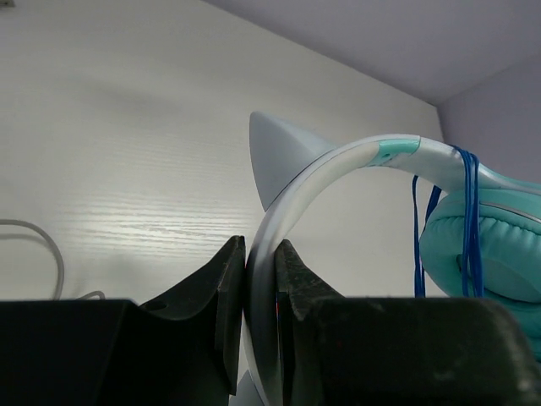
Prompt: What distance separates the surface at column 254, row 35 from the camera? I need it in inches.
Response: 18.6in

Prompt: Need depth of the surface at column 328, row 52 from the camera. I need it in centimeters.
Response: 56.0cm

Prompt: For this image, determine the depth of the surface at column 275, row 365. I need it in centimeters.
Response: 11.9cm

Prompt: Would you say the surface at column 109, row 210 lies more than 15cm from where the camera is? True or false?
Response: true

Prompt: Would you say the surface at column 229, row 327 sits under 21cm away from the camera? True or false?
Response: true

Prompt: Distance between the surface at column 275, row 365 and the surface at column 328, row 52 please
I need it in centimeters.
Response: 55.3cm

